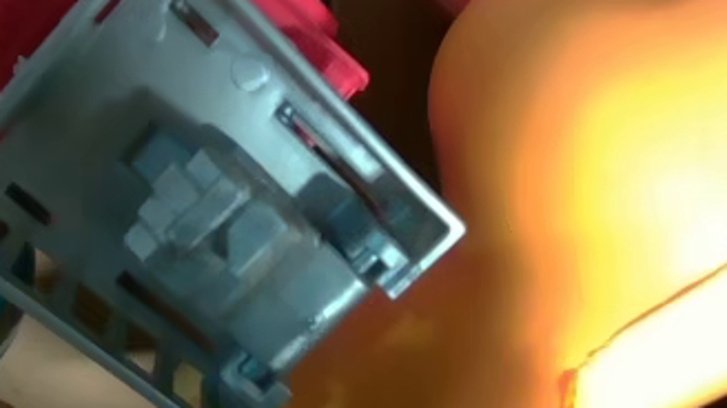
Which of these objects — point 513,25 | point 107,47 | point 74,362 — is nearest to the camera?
point 107,47

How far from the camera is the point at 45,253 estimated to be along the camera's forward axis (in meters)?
0.077

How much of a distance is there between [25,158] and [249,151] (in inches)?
0.91

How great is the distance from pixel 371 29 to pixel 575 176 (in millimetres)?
74

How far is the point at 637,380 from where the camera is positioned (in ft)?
0.292

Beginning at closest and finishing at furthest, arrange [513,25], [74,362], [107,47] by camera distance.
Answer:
[107,47] → [513,25] → [74,362]

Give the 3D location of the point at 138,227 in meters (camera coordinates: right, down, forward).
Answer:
(-0.024, 0.002, 0.075)

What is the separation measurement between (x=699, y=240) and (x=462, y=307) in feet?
0.090

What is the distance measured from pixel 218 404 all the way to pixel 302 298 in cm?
1.6

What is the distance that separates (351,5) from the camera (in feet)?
0.483

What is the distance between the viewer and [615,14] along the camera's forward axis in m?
0.088

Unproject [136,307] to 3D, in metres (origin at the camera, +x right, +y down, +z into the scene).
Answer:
(-0.025, 0.012, 0.078)

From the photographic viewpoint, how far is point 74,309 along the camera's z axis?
78 millimetres

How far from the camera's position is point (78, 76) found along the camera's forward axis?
2.77 inches

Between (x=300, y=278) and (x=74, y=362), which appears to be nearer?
(x=300, y=278)

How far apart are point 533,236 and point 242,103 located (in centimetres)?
3.7

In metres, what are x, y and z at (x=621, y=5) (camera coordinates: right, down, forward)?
(0.029, -0.023, 0.088)

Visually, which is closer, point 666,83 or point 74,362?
point 666,83

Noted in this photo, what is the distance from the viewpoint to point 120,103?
72 mm

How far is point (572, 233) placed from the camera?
0.086 m

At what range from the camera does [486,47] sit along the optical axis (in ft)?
0.302

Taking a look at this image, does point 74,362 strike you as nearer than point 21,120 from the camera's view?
No
